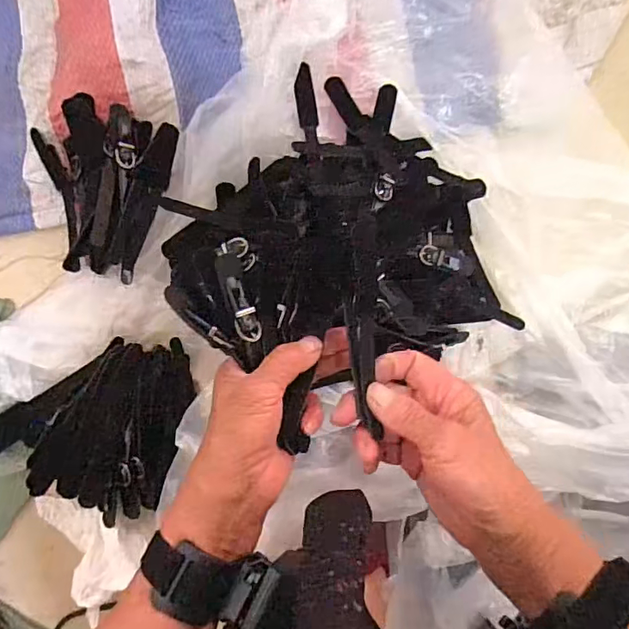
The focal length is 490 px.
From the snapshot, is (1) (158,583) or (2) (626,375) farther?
(2) (626,375)

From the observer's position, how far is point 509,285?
1.500ft

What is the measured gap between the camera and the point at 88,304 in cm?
44.5

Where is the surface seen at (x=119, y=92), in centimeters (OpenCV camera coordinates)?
(-17.3, -19.8, 44.0)

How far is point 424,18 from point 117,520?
0.535 metres

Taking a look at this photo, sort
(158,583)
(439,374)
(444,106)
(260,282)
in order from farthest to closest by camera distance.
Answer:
1. (444,106)
2. (260,282)
3. (439,374)
4. (158,583)

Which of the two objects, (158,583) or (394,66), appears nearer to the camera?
(158,583)

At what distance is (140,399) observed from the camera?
44.2 centimetres

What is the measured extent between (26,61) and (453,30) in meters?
0.393

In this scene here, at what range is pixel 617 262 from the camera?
467mm

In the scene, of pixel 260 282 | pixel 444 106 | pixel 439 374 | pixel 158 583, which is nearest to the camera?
pixel 158 583

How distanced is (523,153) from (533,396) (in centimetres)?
22.0

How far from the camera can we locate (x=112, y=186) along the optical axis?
1.401 ft

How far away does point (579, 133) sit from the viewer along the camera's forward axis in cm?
44.1

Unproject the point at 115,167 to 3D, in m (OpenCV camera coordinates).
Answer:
(-0.171, -0.126, 0.424)

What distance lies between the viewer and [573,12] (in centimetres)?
47.3

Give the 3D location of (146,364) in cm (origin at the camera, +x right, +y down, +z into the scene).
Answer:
(-15.0, 4.5, 44.2)

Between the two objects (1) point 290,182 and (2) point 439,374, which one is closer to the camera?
(2) point 439,374

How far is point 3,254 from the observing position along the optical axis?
46.7 cm

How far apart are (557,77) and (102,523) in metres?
0.575

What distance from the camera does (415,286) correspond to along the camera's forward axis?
17.03 inches

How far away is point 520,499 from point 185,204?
34.4 cm

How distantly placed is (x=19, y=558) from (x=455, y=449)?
17.84 inches
